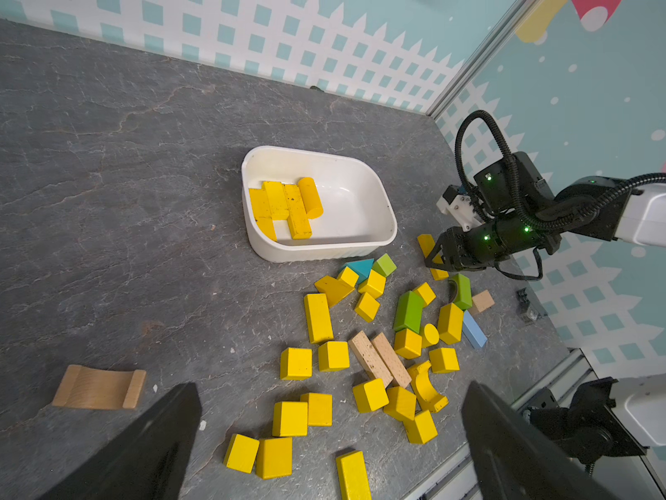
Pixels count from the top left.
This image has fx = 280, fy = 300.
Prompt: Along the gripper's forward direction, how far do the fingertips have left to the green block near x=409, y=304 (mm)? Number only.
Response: 294

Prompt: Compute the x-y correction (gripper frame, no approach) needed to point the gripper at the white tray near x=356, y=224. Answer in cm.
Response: right: 5.4 and down: 11.4

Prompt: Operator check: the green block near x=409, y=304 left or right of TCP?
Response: right

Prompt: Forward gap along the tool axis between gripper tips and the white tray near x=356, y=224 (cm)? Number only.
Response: 40.9

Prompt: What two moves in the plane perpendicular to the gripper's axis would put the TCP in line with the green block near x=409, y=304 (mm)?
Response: right: 131 and down: 195

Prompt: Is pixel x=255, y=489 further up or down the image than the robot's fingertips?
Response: down

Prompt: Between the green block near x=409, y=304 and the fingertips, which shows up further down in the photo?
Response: the fingertips

